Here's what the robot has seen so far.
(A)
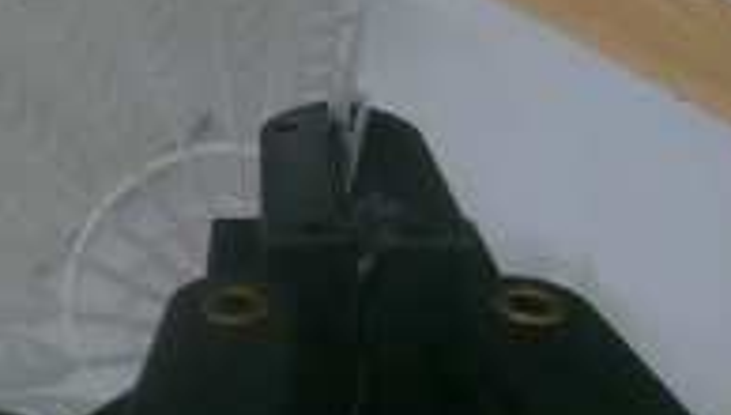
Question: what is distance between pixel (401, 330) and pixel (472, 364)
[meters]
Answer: 0.011 m

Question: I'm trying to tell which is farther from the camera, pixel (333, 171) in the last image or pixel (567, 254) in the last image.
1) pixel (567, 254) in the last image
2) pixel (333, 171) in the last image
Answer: 1)

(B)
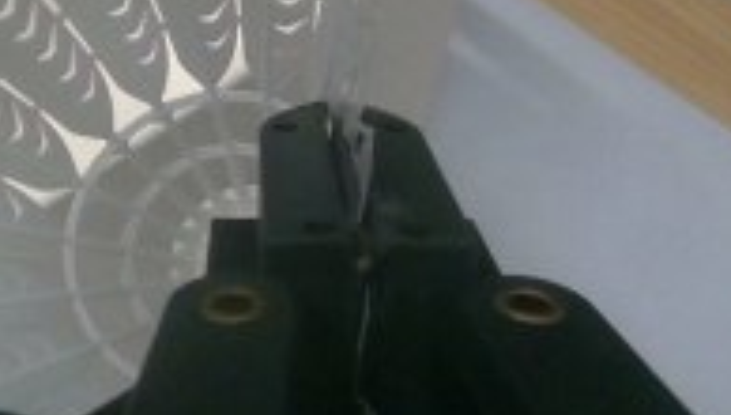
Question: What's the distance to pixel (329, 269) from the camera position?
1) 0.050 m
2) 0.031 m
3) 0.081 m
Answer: 3)

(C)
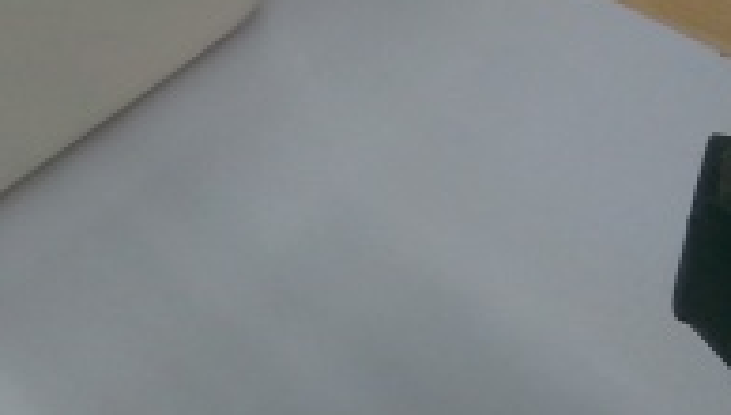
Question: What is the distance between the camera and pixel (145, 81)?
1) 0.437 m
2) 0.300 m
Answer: 2)

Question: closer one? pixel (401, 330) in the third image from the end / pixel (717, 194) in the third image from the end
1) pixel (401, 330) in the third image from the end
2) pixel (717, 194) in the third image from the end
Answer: 1)

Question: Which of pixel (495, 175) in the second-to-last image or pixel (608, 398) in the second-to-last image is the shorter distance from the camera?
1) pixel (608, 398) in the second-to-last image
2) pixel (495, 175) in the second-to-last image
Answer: 1)

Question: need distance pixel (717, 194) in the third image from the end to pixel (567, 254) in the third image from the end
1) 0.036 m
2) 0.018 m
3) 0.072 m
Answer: 3)

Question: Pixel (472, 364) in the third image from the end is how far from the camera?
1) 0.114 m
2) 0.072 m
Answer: 2)

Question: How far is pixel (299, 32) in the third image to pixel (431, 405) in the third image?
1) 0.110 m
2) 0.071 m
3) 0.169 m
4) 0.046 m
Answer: 3)

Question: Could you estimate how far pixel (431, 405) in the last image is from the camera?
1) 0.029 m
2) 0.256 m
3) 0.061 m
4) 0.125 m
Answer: 2)

